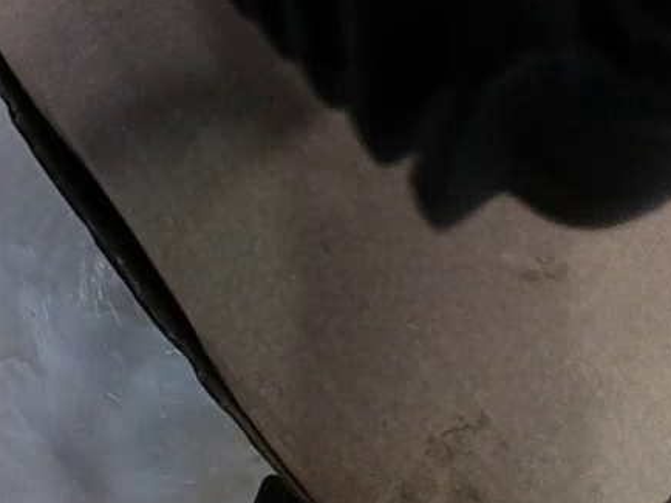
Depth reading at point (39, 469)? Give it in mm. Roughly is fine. 116 millimetres
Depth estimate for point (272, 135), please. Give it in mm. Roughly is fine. 73 millimetres
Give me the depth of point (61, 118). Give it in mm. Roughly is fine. 70 millimetres
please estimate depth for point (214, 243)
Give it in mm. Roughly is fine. 71 millimetres
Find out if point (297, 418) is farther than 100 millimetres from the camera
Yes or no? no
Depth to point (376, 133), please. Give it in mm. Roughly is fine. 75 millimetres
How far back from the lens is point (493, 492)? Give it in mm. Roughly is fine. 71 millimetres
